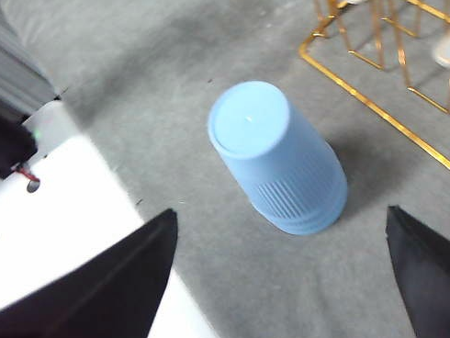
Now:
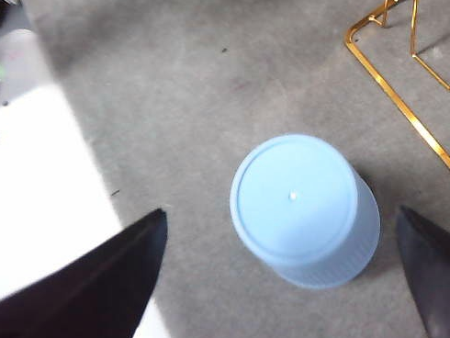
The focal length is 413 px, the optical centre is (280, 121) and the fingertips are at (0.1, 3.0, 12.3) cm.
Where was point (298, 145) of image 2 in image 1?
[250, 90]
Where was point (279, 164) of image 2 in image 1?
[240, 104]
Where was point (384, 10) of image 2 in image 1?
[324, 26]
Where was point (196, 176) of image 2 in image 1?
[201, 176]
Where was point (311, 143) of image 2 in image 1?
[261, 86]
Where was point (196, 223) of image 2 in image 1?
[205, 211]
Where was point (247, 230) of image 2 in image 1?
[227, 147]
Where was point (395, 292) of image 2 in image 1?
[367, 226]
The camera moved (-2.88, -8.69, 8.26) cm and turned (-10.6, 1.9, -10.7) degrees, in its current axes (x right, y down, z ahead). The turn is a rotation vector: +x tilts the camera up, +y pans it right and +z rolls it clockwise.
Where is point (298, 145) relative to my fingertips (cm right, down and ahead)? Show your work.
Same point in image 1: (250, 90)
Lens distortion: small
With the camera's turn undone = (250, 90) rotated by (10.6, -1.9, 10.7) degrees = (249, 5)
Parallax in y = 5 - 145 = -140 px
Pixels from centre = 5 - 121 = -116 px
Depth = (focal length * move down - pixels from centre * move ahead) / parallax = (413 * (-8.69) - (-116) * 8.26) / (-140) = (-3588.97 - (-958.16)) / (-140) = -2630.81 / (-140) = 18.8 cm
Right of the camera = (x - centre x) * depth / focal length = (298 - 280) * 18.8 / 413 = 0.8 cm
Down from the camera = (y - centre y) * depth / focal length = (145 - 121) * 18.8 / 413 = 1.1 cm
From the fingertips = (right, down, depth) - fingertips = (0.8, 1.1, 18.8) - (0.1, 3.0, 12.3) = (0.7, -1.9, 6.5) cm
If I closed now, would that point be between the fingertips? no
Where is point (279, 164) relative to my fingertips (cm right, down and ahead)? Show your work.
Same point in image 1: (240, 104)
Lens distortion: small
With the camera's turn undone = (240, 104) rotated by (10.6, -1.9, 10.7) degrees = (236, 17)
Parallax in y = 17 - 164 = -147 px
Pixels from centre = 17 - 121 = -104 px
Depth = (focal length * move down - pixels from centre * move ahead) / parallax = (413 * (-8.69) - (-104) * 8.26) / (-147) = (-3588.97 - (-859.04)) / (-147) = -2729.93 / (-147) = 18.6 cm
Right of the camera = (x - centre x) * depth / focal length = (279 - 280) * 18.6 / 413 = 0.0 cm
Down from the camera = (y - centre y) * depth / focal length = (164 - 121) * 18.6 / 413 = 1.9 cm
From the fingertips = (right, down, depth) - fingertips = (0.0, 1.9, 18.6) - (0.1, 3.0, 12.3) = (-0.1, -1.1, 6.3) cm
If I closed now, would that point be between the fingertips? no
